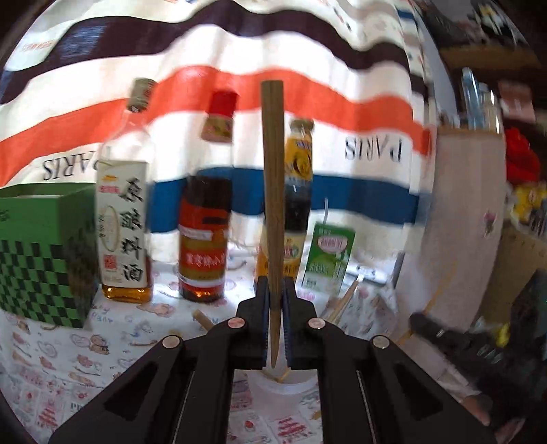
Q1. Is point (417, 185) set back farther from the camera than the chopstick at (272, 191)?
A1. Yes.

Q2. camera to point (354, 187) distance pls
A2. 13 inches.

Q3. Find the distance between point (243, 131) and the camera.
A3. 10 inches.

Q4. Would point (161, 205) be more than 6.6 inches from the camera in this shot?
A4. Yes.

Q5. Estimate how far from the lens point (177, 98) is.
A5. 7 inches.

Q6. Camera distance of point (173, 175)?
A6. 8 inches.

Q7. How far does the camera sit from point (355, 73)?
A7. 11 inches.

